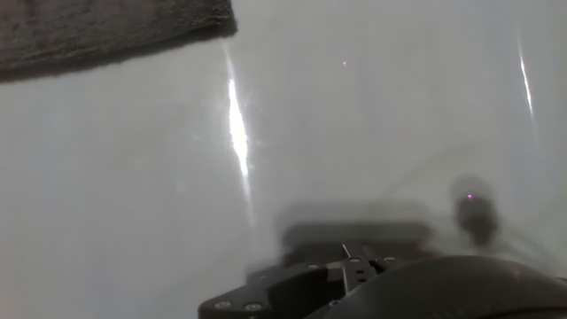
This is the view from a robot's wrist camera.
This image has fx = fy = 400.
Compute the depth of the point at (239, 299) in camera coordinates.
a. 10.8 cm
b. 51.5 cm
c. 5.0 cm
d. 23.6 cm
a
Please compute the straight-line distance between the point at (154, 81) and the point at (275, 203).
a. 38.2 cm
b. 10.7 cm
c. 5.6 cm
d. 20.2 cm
b
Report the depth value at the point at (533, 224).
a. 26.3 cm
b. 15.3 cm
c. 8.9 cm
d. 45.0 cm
a
